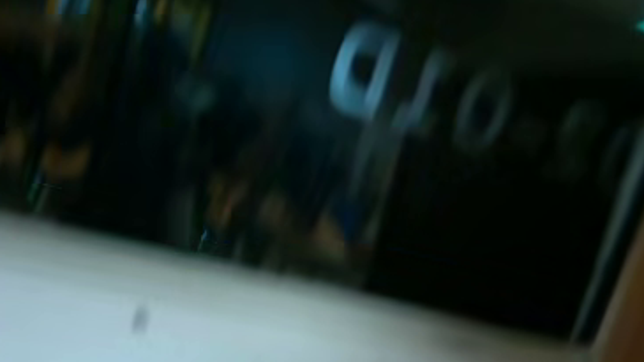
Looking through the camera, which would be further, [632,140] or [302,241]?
[632,140]

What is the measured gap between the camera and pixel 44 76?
622 mm

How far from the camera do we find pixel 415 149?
0.698 metres

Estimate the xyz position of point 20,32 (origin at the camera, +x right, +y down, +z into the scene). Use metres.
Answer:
(-0.313, -0.154, 0.612)

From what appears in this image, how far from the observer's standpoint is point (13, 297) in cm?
59.5

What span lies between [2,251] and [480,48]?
1.892ft

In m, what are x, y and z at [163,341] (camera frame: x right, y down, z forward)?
(-0.175, 0.178, 0.627)

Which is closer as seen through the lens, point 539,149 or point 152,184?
point 152,184

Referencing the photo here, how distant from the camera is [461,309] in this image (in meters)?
0.737

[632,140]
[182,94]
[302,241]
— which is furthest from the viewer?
[632,140]

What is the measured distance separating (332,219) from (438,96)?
19.6 centimetres

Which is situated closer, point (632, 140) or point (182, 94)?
point (182, 94)

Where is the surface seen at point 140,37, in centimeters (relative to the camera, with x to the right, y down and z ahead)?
(-19.4, -15.3, 63.0)

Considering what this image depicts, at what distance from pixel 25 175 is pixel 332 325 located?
1.243ft

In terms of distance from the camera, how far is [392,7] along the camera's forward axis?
666 millimetres

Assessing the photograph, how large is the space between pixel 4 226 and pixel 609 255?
747 millimetres

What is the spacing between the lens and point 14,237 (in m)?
0.608

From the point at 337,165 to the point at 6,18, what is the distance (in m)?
0.384

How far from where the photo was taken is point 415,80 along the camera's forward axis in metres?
0.685

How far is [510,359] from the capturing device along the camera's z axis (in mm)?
719

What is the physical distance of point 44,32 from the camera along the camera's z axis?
61.6cm

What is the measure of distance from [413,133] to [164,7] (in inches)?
12.35

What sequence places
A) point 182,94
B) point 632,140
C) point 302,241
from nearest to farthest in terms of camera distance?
point 182,94, point 302,241, point 632,140
